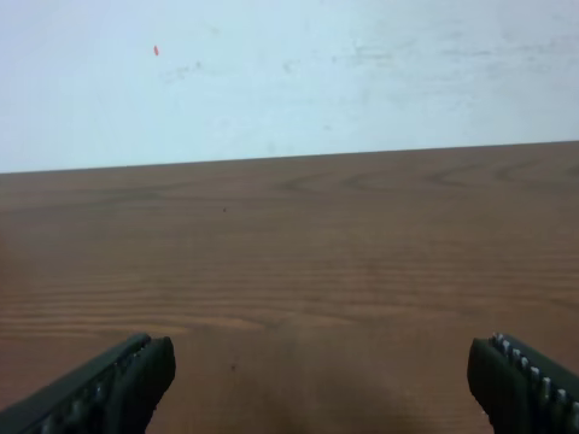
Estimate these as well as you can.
Q: What's the z-distance of the spot at (416, 377) from the camera? Reply in plain English.
A: Along the camera's viewing axis, the spot at (416, 377) is 26.6 centimetres out.
Q: Tell me how far into the scene the spot at (414, 293) sits, measured from the camera. Reply in plain English.
A: The z-distance from the camera to the spot at (414, 293) is 33.5 centimetres.
Q: Compute the depth of the spot at (357, 56) in camera coordinates. Reply in plain English.
A: The spot at (357, 56) appears at a camera distance of 52.3 centimetres.
Q: Say how far the spot at (339, 187) is from the spot at (556, 30). Reply in plain English.
A: Measured point to point, the spot at (339, 187) and the spot at (556, 30) are 35.8 centimetres apart.
Q: How far is the spot at (281, 198) from the spot at (357, 56)? Reply in plain English.
A: A string stretched from the spot at (281, 198) to the spot at (357, 56) would measure 22.0 centimetres.
